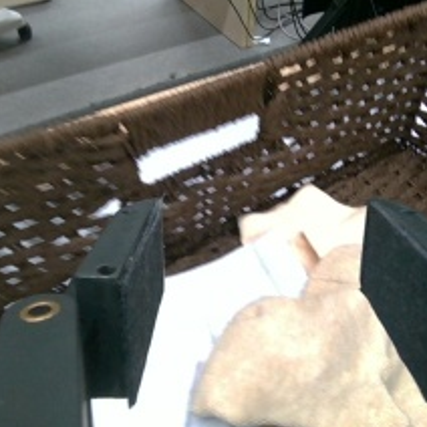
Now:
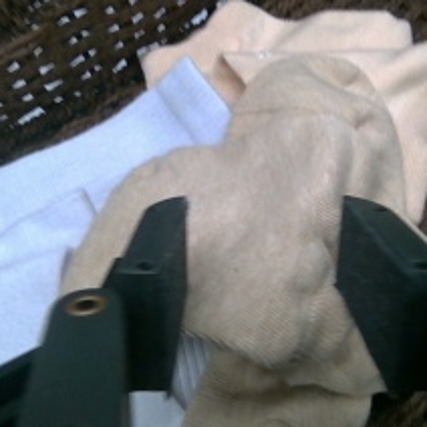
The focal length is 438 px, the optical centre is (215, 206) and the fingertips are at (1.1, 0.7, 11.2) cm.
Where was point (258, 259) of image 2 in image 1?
[337, 386]
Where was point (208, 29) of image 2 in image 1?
[289, 205]
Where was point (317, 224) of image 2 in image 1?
[375, 367]
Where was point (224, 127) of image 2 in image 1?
[302, 286]
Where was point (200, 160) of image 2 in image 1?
[286, 308]
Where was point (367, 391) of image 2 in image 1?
out of view
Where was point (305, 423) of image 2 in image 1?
out of view
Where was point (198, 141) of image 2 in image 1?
[282, 293]
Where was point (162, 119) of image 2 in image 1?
[253, 270]
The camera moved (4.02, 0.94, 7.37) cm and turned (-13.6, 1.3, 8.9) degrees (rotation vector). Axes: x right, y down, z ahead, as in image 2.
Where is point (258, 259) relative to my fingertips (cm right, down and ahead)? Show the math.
Match in image 1: (337, 386)
Lens distortion: small
With the camera's turn undone = (337, 386) rotated by (13.6, -1.3, -8.9) degrees = (336, 255)
Shift in x = 336 - 258 = 78 px
Pixels from centre = 336 - 215 = 121 px
Depth = (focal length * move right - pixels from centre * move ahead) / shift = (438 * 4.02 - 121 * 7.37) / 78 = (1760.76 - 891.77) / 78 = 868.99 / 78 = 11.1 cm
Right of the camera = (x - centre x) * depth / focal length = (258 - 215) * 11.1 / 438 = 1.1 cm
Down from the camera = (y - centre y) * depth / focal length = (259 - 206) * 11.1 / 438 = 1.3 cm
Offset = (right, down, depth) - fingertips = (1.1, 1.3, 11.1) - (1.1, 0.7, 11.2) = (0.0, 0.6, -0.1) cm
Would the fingertips close on that exact spot? yes
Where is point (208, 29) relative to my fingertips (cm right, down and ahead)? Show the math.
Match in image 1: (289, 205)
Lens distortion: small
With the camera's turn undone = (289, 205) rotated by (13.6, -1.3, -8.9) degrees = (272, 88)
Shift in x = 272 - 208 = 64 px
Pixels from centre = 272 - 215 = 57 px
Depth = (focal length * move right - pixels from centre * move ahead) / shift = (438 * 4.02 - 57 * 7.37) / 64 = (1760.76 - 420.09) / 64 = 1340.67 / 64 = 20.9 cm
Right of the camera = (x - centre x) * depth / focal length = (208 - 215) * 20.9 / 438 = -0.3 cm
Down from the camera = (y - centre y) * depth / focal length = (29 - 206) * 20.9 / 438 = -8.4 cm
Offset = (right, down, depth) - fingertips = (-0.3, -8.4, 20.9) - (1.1, 0.7, 11.2) = (-1.4, -9.1, 9.7) cm
Would the fingertips close on that exact spot? no
